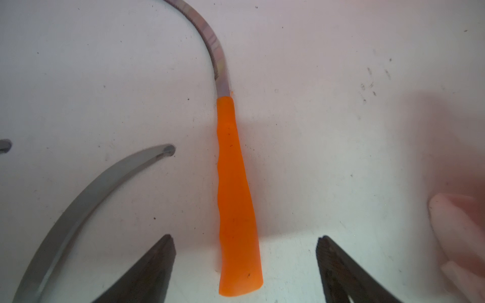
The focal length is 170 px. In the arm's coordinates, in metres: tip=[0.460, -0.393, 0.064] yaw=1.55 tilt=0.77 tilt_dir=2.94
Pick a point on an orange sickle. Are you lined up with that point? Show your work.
Orange sickle: at (236, 197)
Where the gripper would land, going straight down: (237, 235)
Offset right in the image: about -0.002 m
Offset up in the image: about 0.025 m
Image right, in the arm's axes = (cos(yaw), sin(yaw)) = (cos(1.55), sin(1.55)) = (0.021, 1.000)
Image up, in the arm's axes = (-sin(yaw), cos(yaw)) = (-1.000, 0.021)
Move = offset right * image right + offset up * image up = -0.002 * (0.021, 1.000) + 0.025 * (-1.000, 0.021) = (-0.025, -0.001) m
Target = tip + move = (0.460, -0.393) + (-0.025, -0.001) = (0.435, -0.394) m
Length of the move = sqrt((-0.025)^2 + (-0.001)^2) = 0.025 m
Lined up (within 0.02 m)? 0.025 >= 0.02, so no
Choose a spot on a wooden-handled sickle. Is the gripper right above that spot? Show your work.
Wooden-handled sickle: at (92, 197)
Where the gripper would land, going straight down: (237, 235)
Offset right in the image: about -0.110 m
Offset up in the image: about 0.026 m
Image right, in the arm's axes = (cos(yaw), sin(yaw)) = (cos(1.55), sin(1.55)) = (0.021, 1.000)
Image up, in the arm's axes = (-sin(yaw), cos(yaw)) = (-1.000, 0.021)
Move = offset right * image right + offset up * image up = -0.110 * (0.021, 1.000) + 0.026 * (-1.000, 0.021) = (-0.028, -0.109) m
Target = tip + move = (0.460, -0.393) + (-0.028, -0.109) = (0.432, -0.502) m
Length of the move = sqrt((-0.028)^2 + (-0.109)^2) = 0.113 m
Lined up (within 0.02 m)? 0.113 >= 0.02, so no
